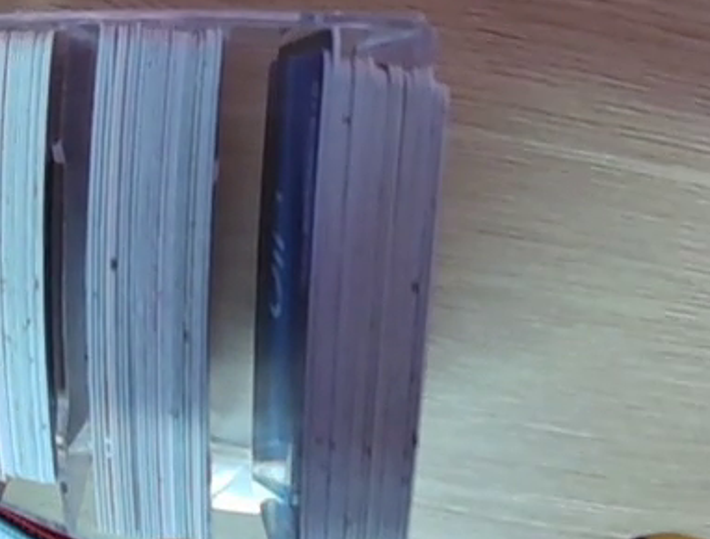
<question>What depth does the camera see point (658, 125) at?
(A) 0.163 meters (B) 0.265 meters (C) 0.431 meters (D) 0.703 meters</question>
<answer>(A)</answer>
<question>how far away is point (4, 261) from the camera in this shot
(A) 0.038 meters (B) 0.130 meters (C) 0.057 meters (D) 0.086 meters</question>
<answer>(B)</answer>
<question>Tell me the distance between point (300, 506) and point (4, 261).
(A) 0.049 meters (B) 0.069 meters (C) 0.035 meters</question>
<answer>(B)</answer>
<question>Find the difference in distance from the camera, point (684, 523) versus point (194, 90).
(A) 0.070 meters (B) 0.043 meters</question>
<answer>(A)</answer>
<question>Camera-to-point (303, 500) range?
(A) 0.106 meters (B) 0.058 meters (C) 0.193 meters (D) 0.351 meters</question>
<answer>(A)</answer>
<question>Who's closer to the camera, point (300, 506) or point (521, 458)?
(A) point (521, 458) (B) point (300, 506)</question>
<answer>(B)</answer>
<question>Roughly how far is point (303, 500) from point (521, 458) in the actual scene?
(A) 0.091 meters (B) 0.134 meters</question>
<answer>(A)</answer>
